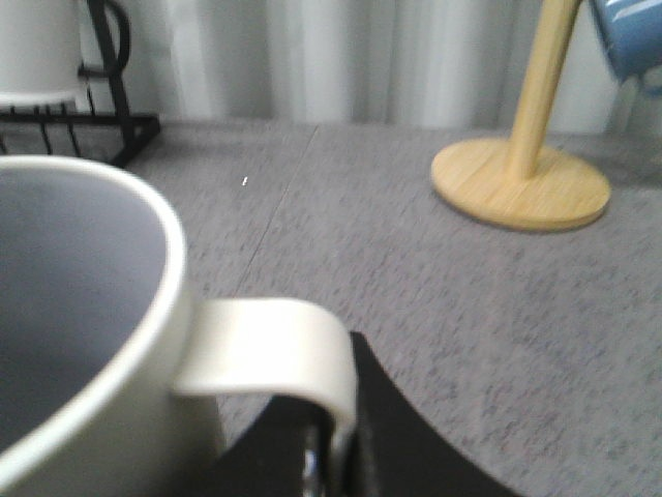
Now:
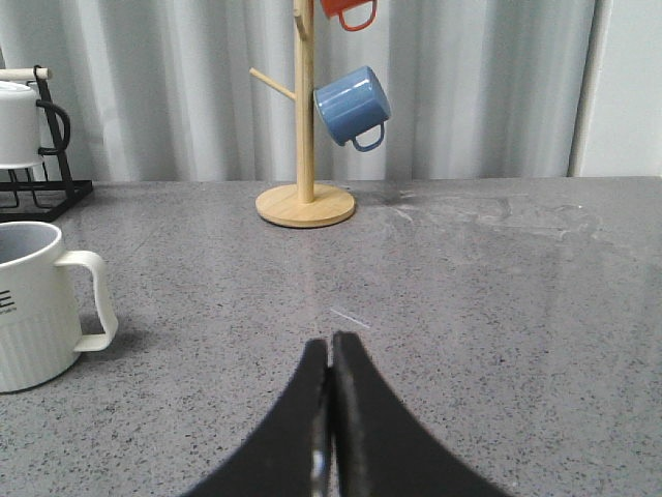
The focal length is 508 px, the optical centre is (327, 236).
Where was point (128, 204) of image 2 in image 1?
[217, 160]
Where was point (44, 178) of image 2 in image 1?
[90, 112]
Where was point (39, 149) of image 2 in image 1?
[81, 67]
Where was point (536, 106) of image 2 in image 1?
out of view
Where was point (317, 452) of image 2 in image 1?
on the gripper
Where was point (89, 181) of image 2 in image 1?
[154, 117]
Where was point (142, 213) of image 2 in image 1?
[242, 180]
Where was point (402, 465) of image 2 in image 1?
on the gripper
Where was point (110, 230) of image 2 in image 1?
[198, 211]
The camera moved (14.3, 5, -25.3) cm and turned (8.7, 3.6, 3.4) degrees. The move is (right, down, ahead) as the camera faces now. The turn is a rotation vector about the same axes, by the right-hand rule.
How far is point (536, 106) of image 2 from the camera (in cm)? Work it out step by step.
In image 1: out of view, so can't triangulate
Depth: about 73.2 cm
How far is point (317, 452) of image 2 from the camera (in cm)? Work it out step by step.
In image 1: it moves with the camera, so can't triangulate
Depth: about 7.2 cm
